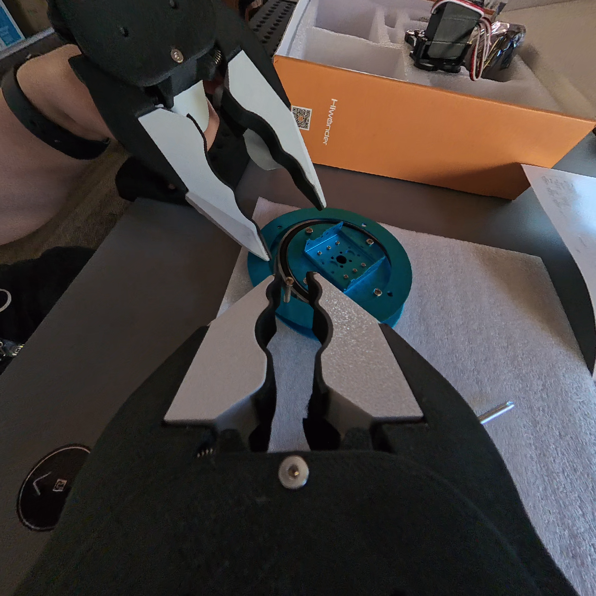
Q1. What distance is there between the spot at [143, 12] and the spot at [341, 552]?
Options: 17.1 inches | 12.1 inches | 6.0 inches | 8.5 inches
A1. 8.5 inches

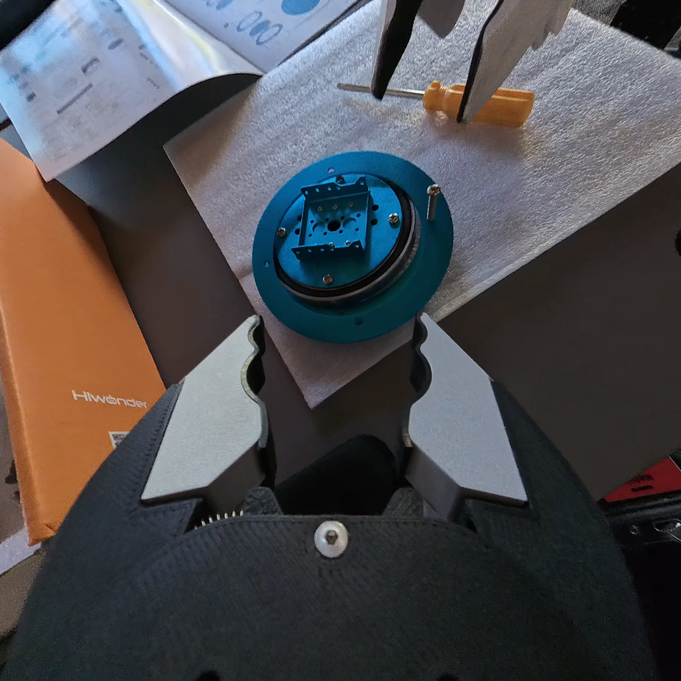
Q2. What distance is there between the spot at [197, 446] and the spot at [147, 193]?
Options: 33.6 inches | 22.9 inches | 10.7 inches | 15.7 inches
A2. 10.7 inches

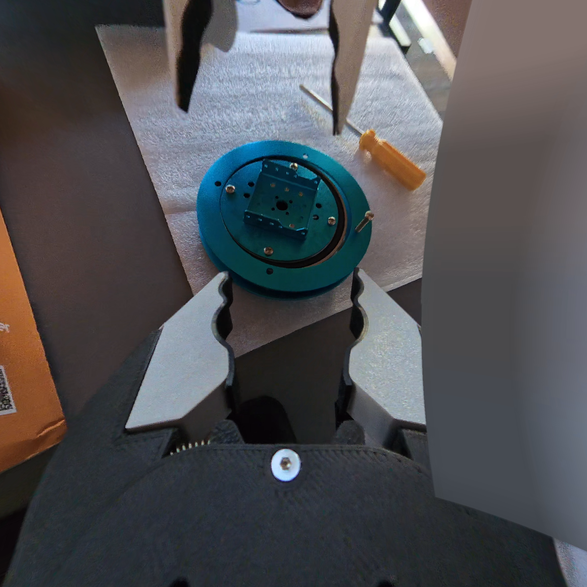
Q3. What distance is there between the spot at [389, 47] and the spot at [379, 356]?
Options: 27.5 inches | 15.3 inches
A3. 15.3 inches

